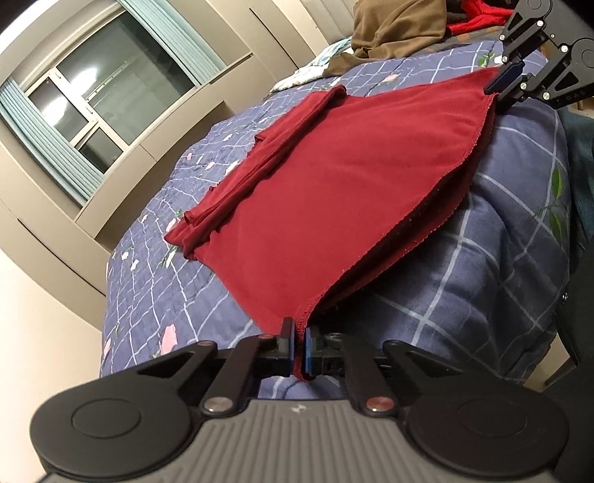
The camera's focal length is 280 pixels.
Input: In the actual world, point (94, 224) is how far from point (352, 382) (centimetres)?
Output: roughly 203.2 cm
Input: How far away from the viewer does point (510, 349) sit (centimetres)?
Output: It's about 18.9 cm away.
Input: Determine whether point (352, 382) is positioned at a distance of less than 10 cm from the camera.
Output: yes
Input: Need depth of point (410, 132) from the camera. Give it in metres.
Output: 0.245 m.
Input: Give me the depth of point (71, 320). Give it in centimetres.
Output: I'd estimate 140.1 cm.
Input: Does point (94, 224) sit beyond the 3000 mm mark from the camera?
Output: no
